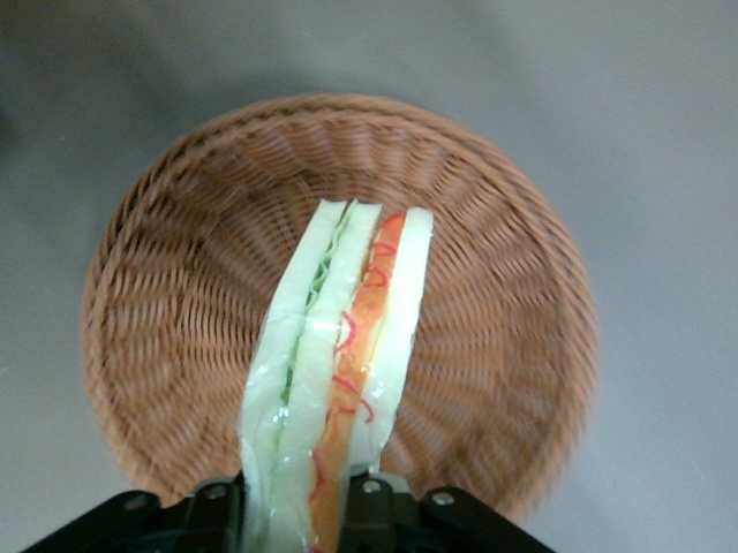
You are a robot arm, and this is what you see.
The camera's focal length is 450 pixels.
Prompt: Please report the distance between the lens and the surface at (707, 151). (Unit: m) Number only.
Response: 0.278

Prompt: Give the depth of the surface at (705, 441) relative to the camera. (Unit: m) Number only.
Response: 0.309

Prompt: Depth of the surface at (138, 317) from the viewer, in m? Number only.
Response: 0.274

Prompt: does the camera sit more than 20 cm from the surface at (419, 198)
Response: Yes

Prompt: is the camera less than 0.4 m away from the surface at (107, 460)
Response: Yes

